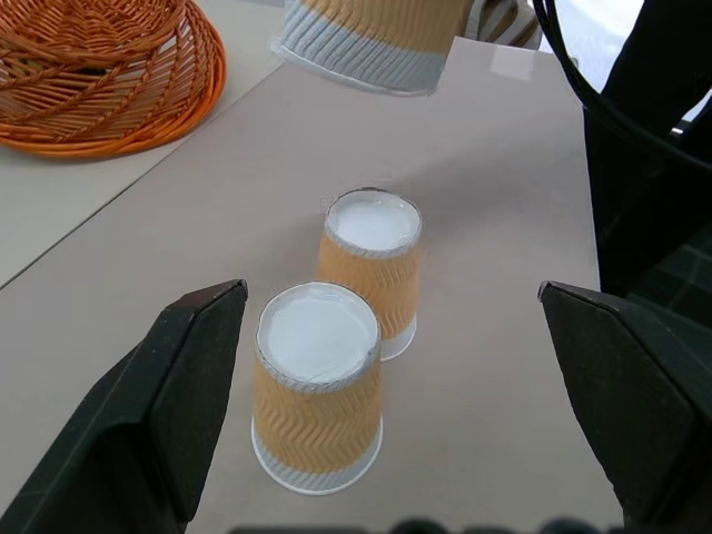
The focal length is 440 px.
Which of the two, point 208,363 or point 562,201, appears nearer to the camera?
point 208,363

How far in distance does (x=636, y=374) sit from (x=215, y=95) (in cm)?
46.5

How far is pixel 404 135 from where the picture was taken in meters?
0.456

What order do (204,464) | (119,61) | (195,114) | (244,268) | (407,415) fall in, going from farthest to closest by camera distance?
(195,114) > (119,61) > (244,268) > (407,415) > (204,464)

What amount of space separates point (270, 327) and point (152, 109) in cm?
31.2

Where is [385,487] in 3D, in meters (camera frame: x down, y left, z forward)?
(0.108, -0.015, 0.213)

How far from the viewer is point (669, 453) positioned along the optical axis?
0.062m

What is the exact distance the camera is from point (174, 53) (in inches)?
15.97

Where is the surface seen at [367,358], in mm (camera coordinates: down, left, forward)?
(35, -5, 167)

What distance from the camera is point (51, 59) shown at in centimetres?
34.0

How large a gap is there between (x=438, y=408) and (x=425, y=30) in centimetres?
19.8

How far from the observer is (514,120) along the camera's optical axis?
1.639ft

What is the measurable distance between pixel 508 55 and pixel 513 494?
0.629 metres

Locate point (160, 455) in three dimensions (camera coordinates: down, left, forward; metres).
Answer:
(0.027, 0.027, 0.061)

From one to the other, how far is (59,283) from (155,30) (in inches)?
9.85

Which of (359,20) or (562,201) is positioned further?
(562,201)

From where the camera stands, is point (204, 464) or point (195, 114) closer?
point (204, 464)

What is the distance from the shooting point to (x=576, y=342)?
84 millimetres

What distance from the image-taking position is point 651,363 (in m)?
0.066

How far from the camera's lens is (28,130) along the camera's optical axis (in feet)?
1.166

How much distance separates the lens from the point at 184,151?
40.7 cm

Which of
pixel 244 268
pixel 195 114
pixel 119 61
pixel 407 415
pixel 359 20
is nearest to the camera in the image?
pixel 359 20
